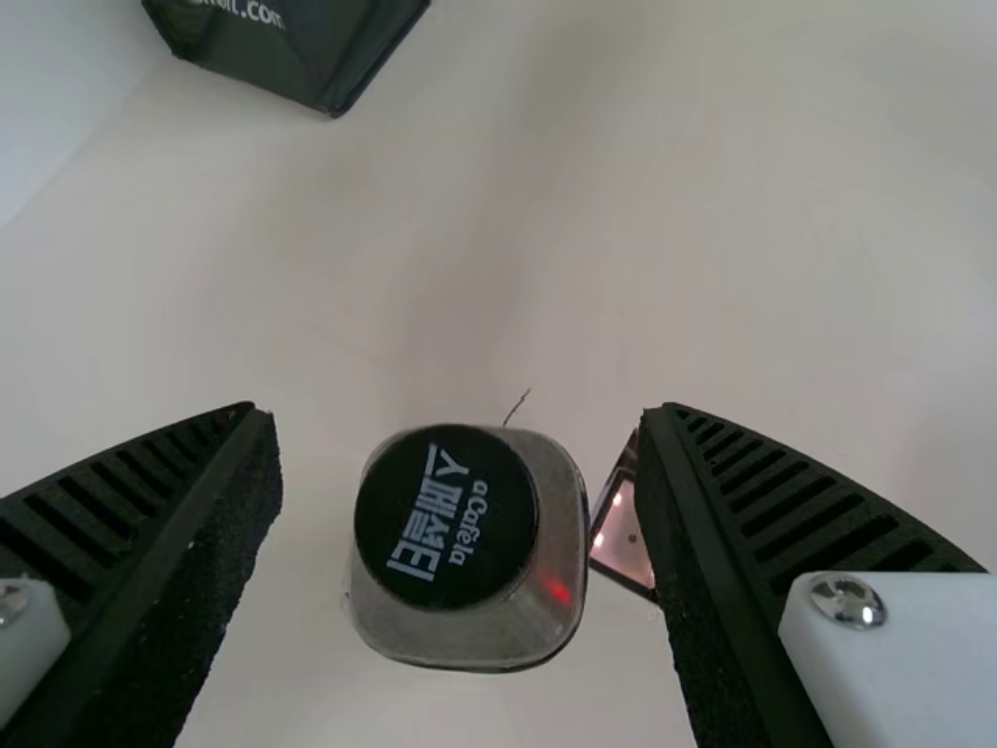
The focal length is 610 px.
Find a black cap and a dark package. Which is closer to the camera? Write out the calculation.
Black cap: at (444, 518), depth: about 12.6 cm
Dark package: at (313, 53), depth: about 34.6 cm
Depths: 12.6 < 34.6
Closer: black cap
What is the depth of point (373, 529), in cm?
12.6
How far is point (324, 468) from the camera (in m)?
0.298
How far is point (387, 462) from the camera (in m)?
0.131
